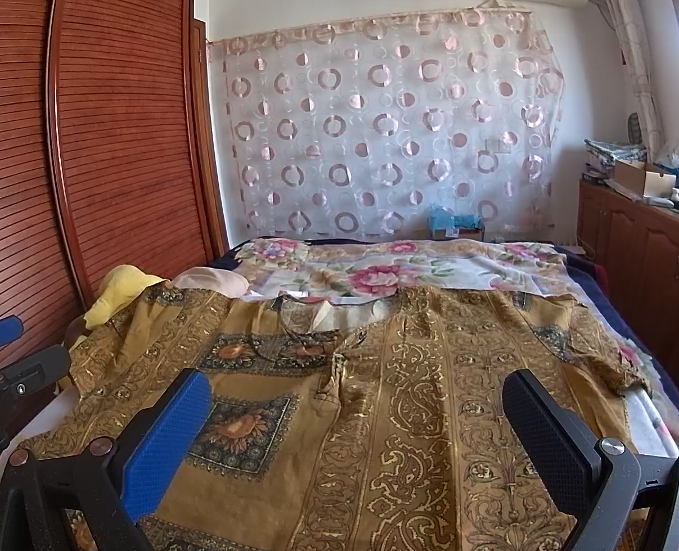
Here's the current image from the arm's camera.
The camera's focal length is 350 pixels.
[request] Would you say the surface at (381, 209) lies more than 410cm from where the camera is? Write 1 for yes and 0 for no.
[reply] 0
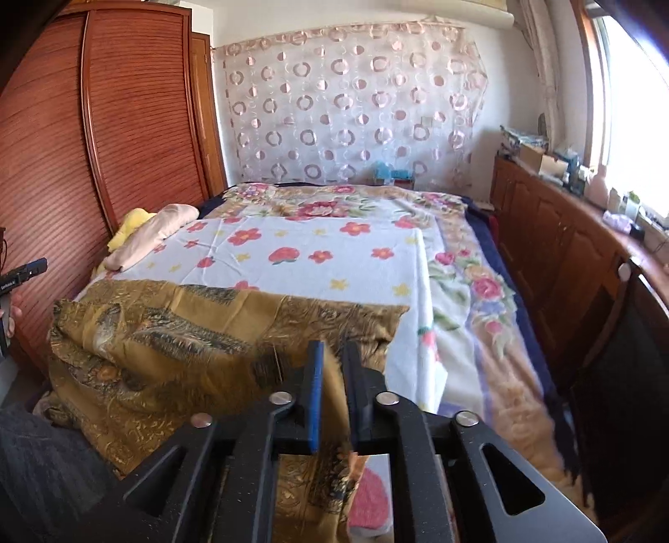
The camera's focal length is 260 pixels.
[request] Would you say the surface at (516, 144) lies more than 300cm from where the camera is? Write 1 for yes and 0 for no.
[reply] 0
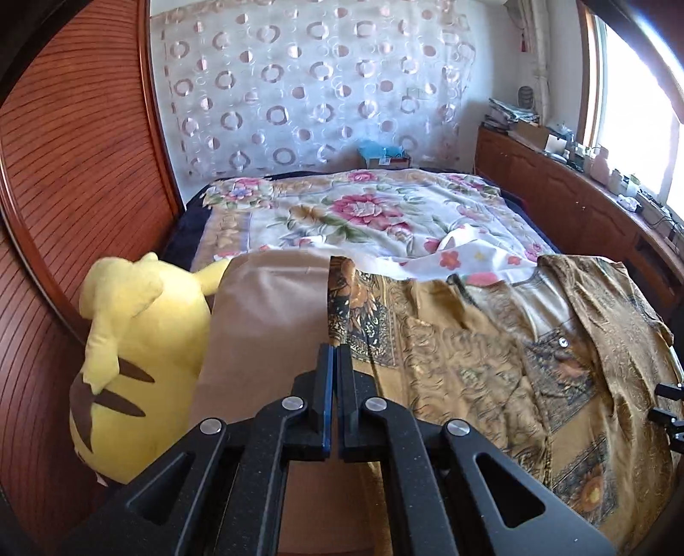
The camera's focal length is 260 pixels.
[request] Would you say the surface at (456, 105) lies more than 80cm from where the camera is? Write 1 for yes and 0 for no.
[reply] 1
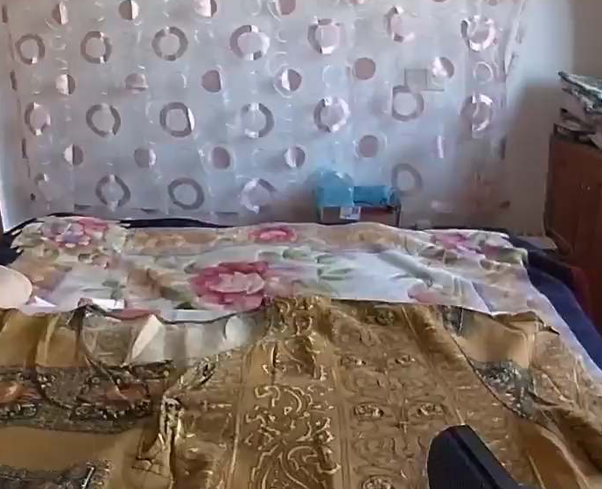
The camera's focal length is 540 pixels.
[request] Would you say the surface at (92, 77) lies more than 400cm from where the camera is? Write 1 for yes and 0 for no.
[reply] 0
